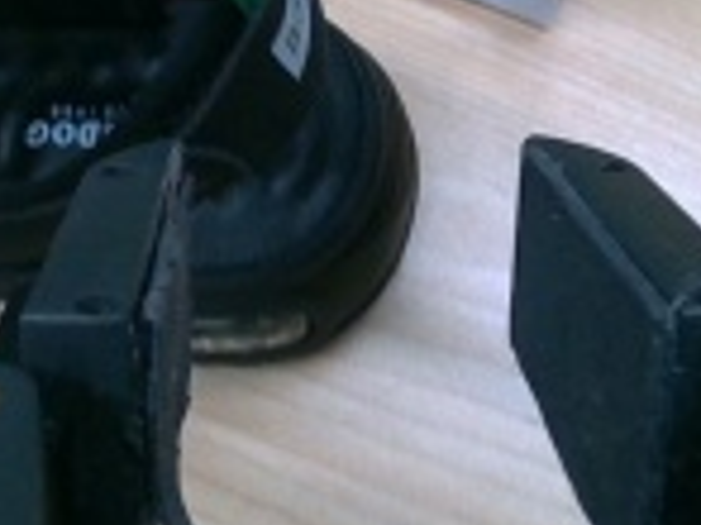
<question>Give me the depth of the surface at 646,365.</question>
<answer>0.077 m</answer>
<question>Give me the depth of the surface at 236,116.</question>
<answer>0.141 m</answer>
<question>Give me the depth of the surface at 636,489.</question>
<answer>0.081 m</answer>
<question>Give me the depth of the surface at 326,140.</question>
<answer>0.186 m</answer>
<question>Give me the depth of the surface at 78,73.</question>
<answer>0.194 m</answer>
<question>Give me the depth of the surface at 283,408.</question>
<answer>0.201 m</answer>
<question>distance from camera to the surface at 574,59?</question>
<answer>0.232 m</answer>
